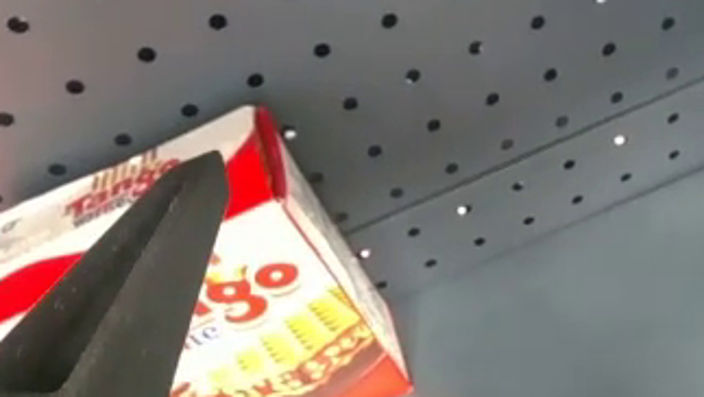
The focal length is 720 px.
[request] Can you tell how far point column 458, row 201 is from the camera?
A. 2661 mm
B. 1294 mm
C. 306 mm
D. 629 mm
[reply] C
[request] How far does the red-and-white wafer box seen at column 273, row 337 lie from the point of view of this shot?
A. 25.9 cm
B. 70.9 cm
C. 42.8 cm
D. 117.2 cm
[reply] A
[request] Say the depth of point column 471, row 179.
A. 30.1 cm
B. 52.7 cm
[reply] A
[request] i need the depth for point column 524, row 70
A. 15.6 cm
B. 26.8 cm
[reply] B
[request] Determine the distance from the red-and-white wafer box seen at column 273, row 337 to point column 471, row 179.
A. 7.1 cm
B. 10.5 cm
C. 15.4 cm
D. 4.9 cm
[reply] B
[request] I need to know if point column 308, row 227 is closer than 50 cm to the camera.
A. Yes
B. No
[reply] A
